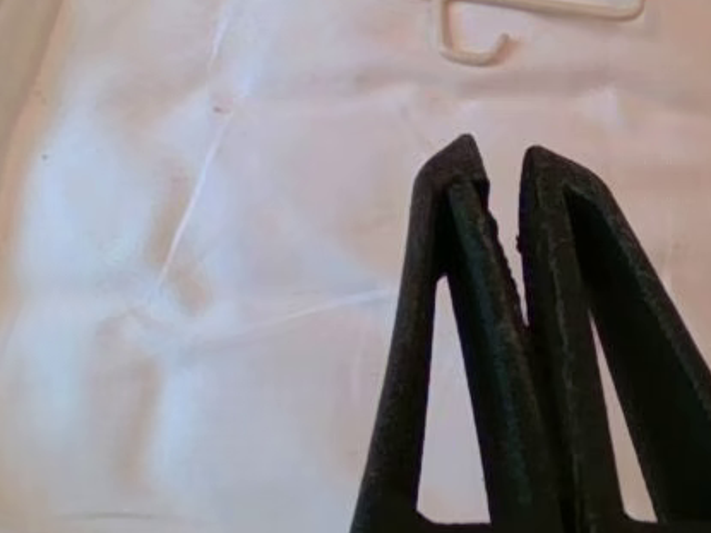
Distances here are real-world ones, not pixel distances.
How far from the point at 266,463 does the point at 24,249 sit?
0.321 ft

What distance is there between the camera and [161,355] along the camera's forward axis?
12.40 inches

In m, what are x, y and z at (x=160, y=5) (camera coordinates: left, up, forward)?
(0.064, 0.086, 0.369)

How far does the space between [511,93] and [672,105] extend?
5.0 centimetres

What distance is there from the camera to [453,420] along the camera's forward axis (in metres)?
0.318

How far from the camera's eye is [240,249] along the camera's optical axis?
0.325 metres

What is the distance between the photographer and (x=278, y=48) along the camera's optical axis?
35.6 centimetres

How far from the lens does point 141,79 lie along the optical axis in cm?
35.6

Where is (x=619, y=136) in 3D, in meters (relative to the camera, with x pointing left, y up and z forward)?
(-0.080, 0.039, 0.331)

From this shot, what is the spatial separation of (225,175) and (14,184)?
64 millimetres

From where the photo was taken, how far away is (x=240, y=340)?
0.315 meters

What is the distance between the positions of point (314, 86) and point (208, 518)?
0.442 feet

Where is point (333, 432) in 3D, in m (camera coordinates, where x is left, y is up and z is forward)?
(0.005, -0.045, 0.303)

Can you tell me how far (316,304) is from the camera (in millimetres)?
316

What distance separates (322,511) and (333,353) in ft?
0.141

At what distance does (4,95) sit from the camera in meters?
0.357

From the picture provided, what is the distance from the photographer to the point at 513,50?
0.347m

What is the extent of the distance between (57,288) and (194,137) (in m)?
0.061
